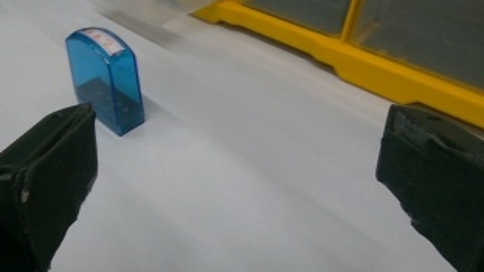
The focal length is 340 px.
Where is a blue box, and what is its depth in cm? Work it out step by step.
Position in the image: (106, 81)
Endpoints: (96, 29), (115, 133)
Apparent size = sqrt((115 - 96)^2 + (133 - 29)^2) = 106 px
True size ≈ 6.5 cm
Distance = focal length * true size / apparent size = 340 * 6.5 / 106 = 20.8 cm
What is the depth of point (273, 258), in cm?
15.4
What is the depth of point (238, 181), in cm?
19.0
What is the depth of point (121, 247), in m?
0.156
